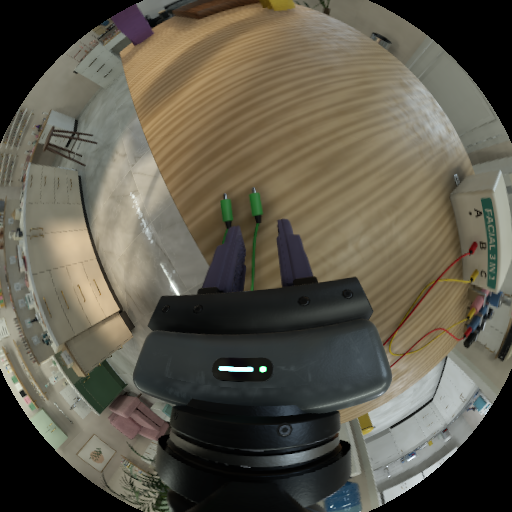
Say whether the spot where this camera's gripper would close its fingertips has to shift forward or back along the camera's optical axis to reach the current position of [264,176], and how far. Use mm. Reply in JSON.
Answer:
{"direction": "forward", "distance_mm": 53}

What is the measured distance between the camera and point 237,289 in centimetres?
11.3

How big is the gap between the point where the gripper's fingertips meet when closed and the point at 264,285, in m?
0.10

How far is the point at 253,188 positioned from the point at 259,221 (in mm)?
43

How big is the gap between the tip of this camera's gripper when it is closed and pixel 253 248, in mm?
66

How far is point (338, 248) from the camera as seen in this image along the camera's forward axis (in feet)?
0.68

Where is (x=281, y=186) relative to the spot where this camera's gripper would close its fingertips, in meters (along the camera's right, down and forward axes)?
(0.029, -0.072, 0.053)

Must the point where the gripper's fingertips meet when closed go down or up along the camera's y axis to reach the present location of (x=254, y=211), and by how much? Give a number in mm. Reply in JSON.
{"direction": "up", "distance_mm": 36}

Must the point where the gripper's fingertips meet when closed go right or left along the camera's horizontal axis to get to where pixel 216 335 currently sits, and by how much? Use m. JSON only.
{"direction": "left", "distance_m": 0.019}

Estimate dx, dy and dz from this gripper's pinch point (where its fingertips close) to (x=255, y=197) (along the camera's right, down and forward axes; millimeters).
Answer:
(-5, -53, 46)

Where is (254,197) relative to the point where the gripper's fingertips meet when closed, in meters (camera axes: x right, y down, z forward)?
(-0.006, -0.053, 0.046)

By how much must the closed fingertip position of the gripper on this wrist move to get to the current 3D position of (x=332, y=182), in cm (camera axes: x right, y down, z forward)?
(9.8, -8.0, 4.3)

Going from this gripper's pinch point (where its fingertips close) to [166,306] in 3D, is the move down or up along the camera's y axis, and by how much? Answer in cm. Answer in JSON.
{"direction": "down", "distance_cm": 4.2}

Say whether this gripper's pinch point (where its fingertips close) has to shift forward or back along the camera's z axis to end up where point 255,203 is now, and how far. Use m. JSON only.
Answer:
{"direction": "forward", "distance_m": 0.047}

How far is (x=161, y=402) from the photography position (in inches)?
64.27

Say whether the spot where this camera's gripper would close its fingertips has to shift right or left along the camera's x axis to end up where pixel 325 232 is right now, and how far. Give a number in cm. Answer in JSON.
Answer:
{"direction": "right", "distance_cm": 8.7}

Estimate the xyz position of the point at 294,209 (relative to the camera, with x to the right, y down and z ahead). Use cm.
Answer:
(5.0, -6.0, 20.8)

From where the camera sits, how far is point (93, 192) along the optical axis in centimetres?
120.3
